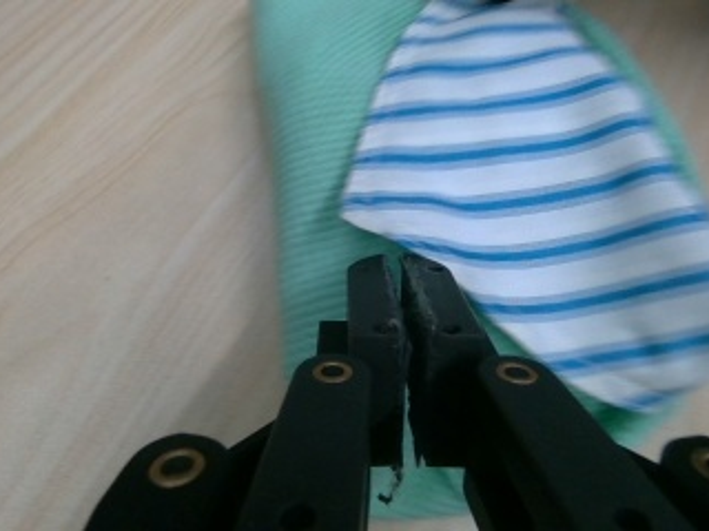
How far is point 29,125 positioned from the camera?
14.9 cm

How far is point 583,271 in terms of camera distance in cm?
12.3

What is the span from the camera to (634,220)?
125 mm

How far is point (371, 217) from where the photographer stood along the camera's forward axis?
121 mm

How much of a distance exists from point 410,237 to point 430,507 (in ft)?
0.20

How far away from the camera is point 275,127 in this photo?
147 millimetres

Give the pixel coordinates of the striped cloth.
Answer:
[557,211]

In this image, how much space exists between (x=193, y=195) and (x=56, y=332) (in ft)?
0.18

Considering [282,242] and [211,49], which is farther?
[211,49]

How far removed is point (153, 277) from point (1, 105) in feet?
0.26

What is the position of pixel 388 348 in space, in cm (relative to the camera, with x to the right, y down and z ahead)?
(0.6, 1.3, 7.7)

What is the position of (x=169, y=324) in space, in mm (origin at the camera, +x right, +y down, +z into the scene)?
(-52, 16, 134)

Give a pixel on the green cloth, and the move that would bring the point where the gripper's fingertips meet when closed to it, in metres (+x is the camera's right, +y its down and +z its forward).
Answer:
(311, 155), offset (-0.021, -0.038, 0.019)

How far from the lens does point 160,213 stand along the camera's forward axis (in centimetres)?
14.4

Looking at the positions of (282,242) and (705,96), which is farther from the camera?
(705,96)

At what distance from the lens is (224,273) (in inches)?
5.54

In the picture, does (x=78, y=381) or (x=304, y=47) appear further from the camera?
(x=304, y=47)

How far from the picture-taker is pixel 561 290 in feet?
0.40

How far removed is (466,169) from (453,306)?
2.64 inches
